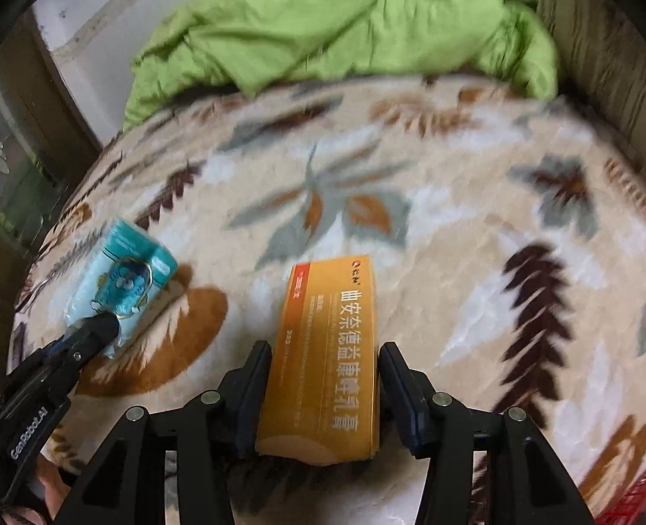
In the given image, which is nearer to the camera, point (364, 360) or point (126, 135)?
point (364, 360)

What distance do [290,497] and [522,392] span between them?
13.6 centimetres

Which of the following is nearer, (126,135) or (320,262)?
(320,262)

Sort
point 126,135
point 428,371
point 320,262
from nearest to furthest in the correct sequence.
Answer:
point 428,371, point 320,262, point 126,135

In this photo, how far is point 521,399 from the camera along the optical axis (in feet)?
0.33

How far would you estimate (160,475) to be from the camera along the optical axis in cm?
4.8

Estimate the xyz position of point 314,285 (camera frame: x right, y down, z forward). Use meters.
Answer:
(-0.004, 0.012, 0.135)

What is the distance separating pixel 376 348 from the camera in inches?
4.16

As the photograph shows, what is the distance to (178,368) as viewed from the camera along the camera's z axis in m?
0.15

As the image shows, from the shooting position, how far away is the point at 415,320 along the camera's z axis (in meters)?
0.14

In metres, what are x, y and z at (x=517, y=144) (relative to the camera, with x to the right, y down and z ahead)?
(0.227, -0.142, 0.227)

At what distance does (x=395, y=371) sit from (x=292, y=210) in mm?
161

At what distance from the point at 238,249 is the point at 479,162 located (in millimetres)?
237

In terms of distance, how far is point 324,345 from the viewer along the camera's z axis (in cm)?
10.7

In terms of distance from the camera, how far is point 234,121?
0.36 m

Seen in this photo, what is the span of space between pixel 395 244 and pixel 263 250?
3.83 inches

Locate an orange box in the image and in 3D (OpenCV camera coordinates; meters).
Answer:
(324, 359), at (0.001, 0.039, 0.102)

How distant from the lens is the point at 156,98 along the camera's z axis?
0.45m
